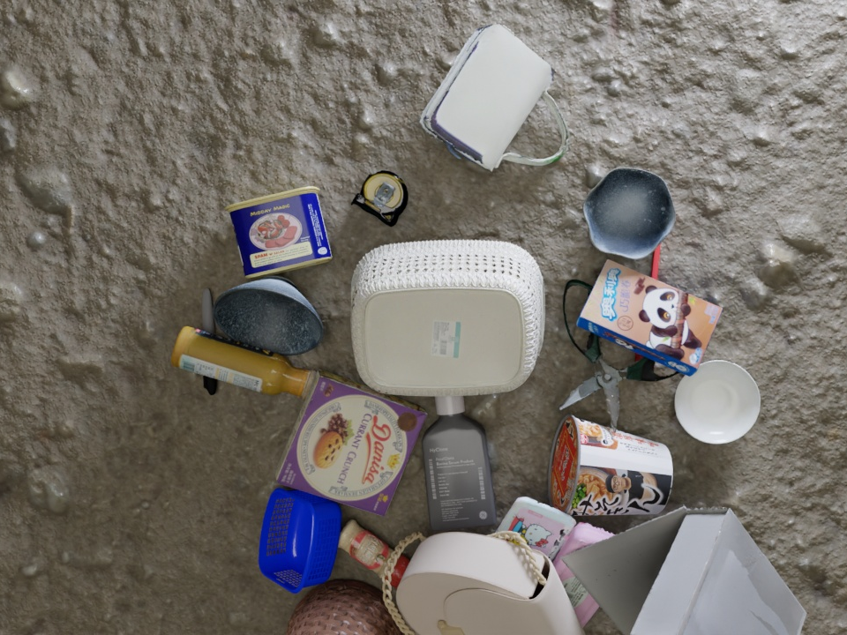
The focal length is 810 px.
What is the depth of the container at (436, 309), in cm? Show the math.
Edge pixels: (351, 318), (545, 318)
Actual size ≈ 23.1 cm
Apparent size = 545 − 351 = 194 px
Depth = focal length × actual size / apparent size = 810 × 23.1 / 194 = 96.4 cm
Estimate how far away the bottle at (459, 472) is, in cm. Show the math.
Edge pixels: (447, 396), (462, 529)
Actual size ≈ 16.9 cm
Apparent size = √((462 − 447)² + (529 − 396)²) = 134 px
Depth = focal length × actual size / apparent size = 810 × 16.9 / 134 = 102.2 cm
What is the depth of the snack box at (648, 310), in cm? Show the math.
Edge pixels: (591, 291), (708, 343)
Actual size ≈ 15.5 cm
Apparent size = √((708 − 591)² + (343 − 291)²) = 128 px
Depth = focal length × actual size / apparent size = 810 × 15.5 / 128 = 98.1 cm
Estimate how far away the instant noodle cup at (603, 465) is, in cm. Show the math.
Edge pixels: (549, 465), (672, 465)
Actual size ≈ 15.0 cm
Apparent size = 672 − 549 = 123 px
Depth = focal length × actual size / apparent size = 810 × 15.0 / 123 = 98.8 cm
